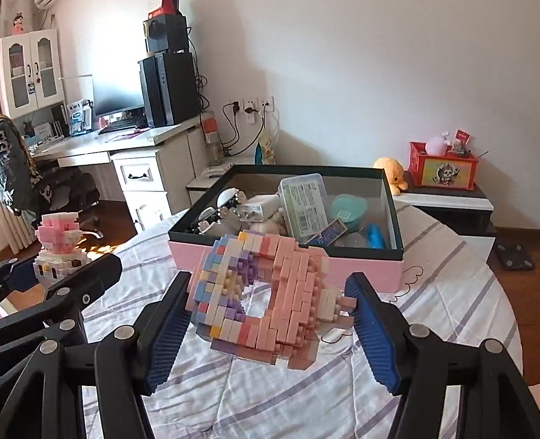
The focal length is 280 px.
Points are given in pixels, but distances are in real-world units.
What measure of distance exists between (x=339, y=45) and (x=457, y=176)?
862 mm

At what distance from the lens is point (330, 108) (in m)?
1.333

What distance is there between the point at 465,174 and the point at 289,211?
1178 mm

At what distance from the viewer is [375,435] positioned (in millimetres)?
155

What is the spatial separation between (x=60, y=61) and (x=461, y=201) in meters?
3.029

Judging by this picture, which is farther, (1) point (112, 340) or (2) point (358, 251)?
(2) point (358, 251)

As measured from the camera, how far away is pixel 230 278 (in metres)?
0.101

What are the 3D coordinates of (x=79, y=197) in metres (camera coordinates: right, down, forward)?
(-1.251, -0.133, 1.518)

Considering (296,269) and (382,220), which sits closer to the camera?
(296,269)

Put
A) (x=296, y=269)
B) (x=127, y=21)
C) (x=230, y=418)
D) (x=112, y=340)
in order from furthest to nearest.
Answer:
(x=127, y=21) → (x=230, y=418) → (x=296, y=269) → (x=112, y=340)

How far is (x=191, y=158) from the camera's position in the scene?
1.370 m

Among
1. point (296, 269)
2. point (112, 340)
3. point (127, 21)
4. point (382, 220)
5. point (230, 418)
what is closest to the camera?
point (112, 340)

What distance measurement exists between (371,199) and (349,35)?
1100 mm

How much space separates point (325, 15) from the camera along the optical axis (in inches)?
43.00

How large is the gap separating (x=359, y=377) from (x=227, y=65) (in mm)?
1539

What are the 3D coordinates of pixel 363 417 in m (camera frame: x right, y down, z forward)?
(0.074, 0.158, 0.172)

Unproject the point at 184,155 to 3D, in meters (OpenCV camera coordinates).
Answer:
(-0.421, -0.314, 1.308)

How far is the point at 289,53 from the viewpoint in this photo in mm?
1239

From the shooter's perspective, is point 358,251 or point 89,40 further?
point 89,40

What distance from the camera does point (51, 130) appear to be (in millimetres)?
1797

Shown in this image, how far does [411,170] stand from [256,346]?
1.439m

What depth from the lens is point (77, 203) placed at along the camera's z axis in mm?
1525

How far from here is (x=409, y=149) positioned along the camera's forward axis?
1306mm
